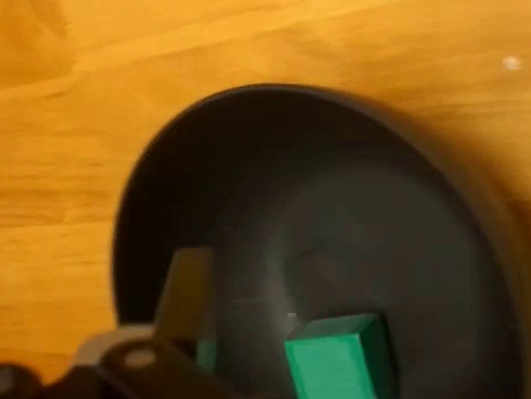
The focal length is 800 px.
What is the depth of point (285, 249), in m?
0.347
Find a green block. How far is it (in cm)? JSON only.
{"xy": [336, 346], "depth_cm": 30.7}
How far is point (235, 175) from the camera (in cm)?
31.8
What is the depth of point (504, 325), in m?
0.282
